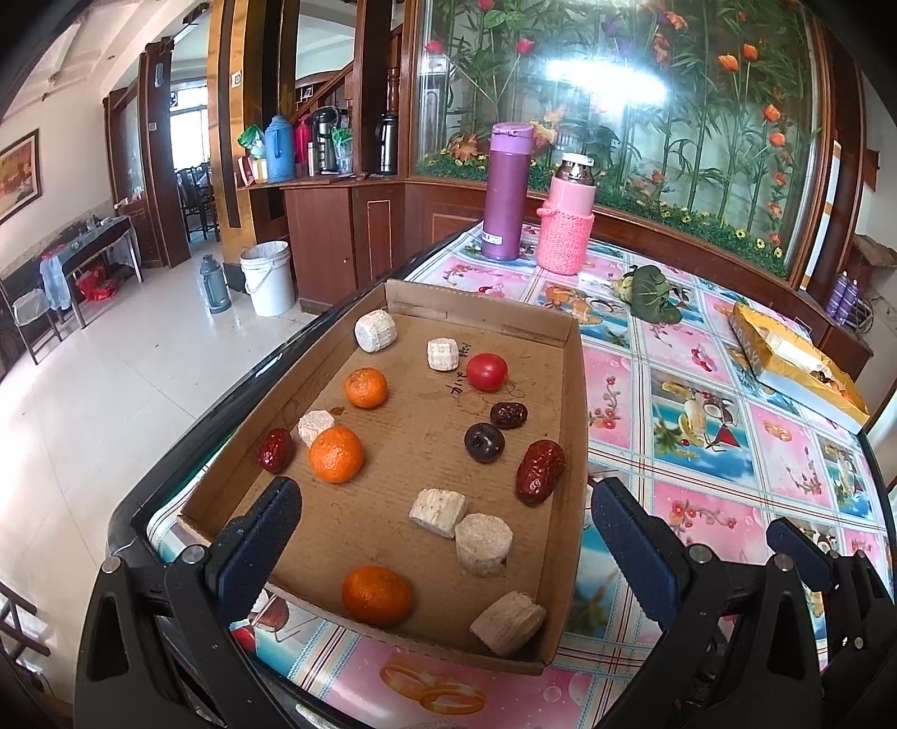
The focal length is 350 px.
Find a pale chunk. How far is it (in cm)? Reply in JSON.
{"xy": [314, 426], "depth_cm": 22.5}
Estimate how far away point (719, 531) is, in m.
0.181
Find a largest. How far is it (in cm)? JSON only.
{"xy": [539, 471], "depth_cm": 19.9}
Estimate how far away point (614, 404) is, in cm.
28.5
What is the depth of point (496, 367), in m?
0.270
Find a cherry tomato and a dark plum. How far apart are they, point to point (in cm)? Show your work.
Cherry tomato: at (486, 370), depth ≈ 26.9 cm
Dark plum: at (485, 442), depth ≈ 21.9 cm
Gap across the image ≈ 4.8 cm
Depth gap = 26.9 − 21.9 = 5.0 cm
Distance = √(gap across the image² + depth gap²) = √(4.8² + 5.0²) = 6.9 cm
